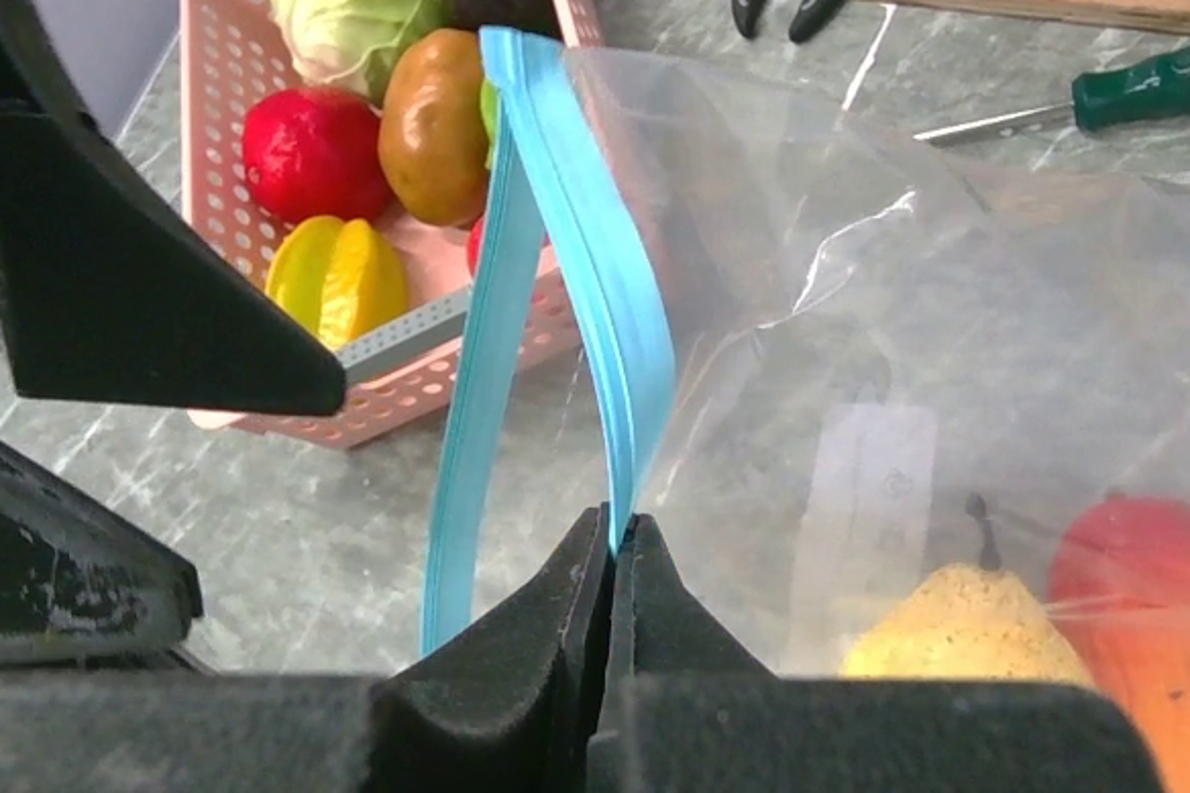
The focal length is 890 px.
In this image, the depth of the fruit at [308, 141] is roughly 42.5 cm.
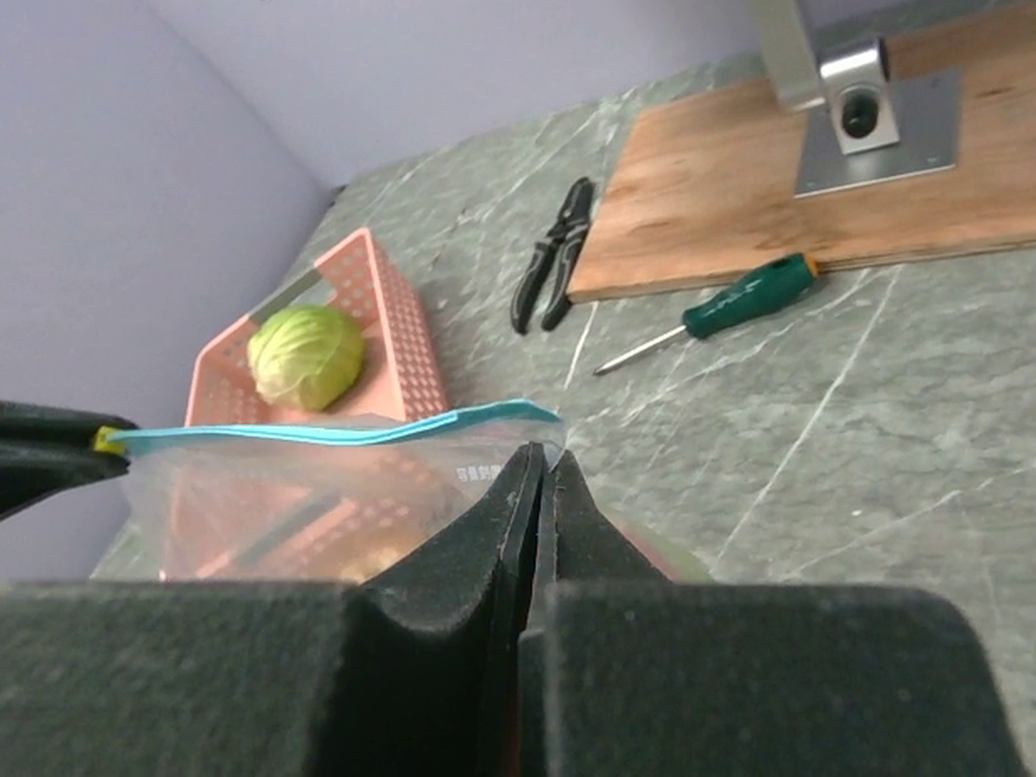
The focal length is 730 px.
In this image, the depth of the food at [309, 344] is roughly 60.9 cm.
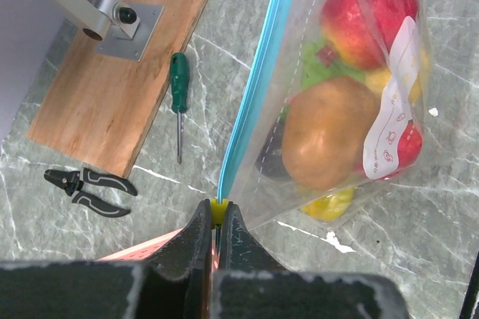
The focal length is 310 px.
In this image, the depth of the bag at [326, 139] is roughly 21.5 cm.
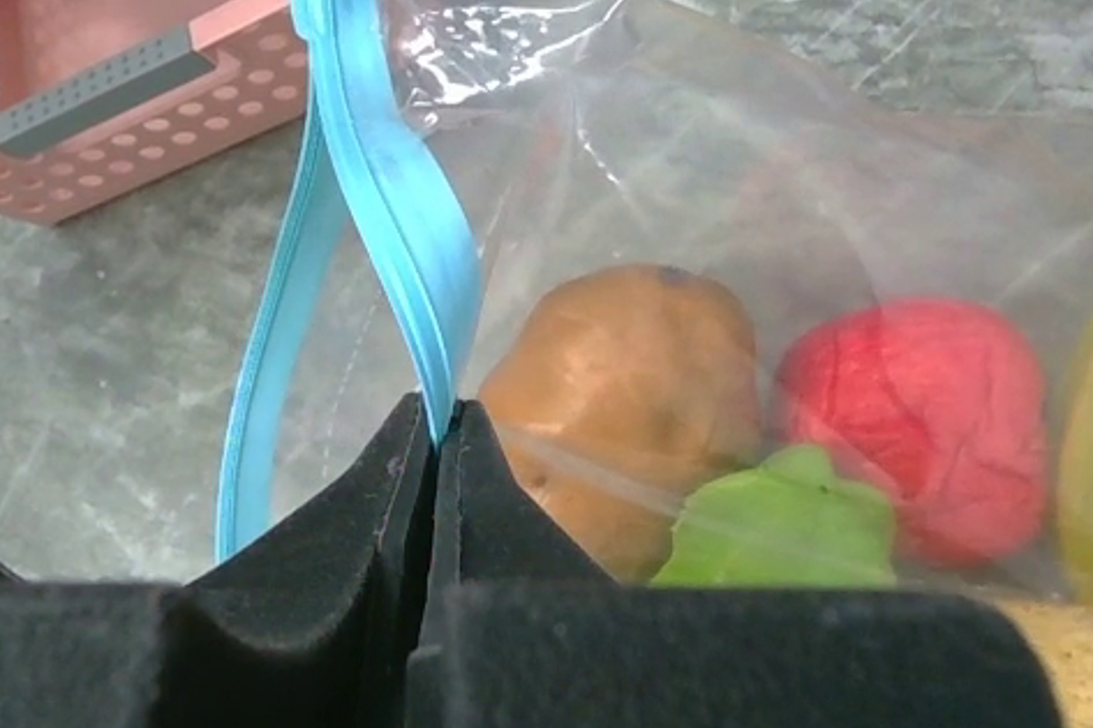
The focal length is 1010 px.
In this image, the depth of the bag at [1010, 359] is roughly 23.0 cm.
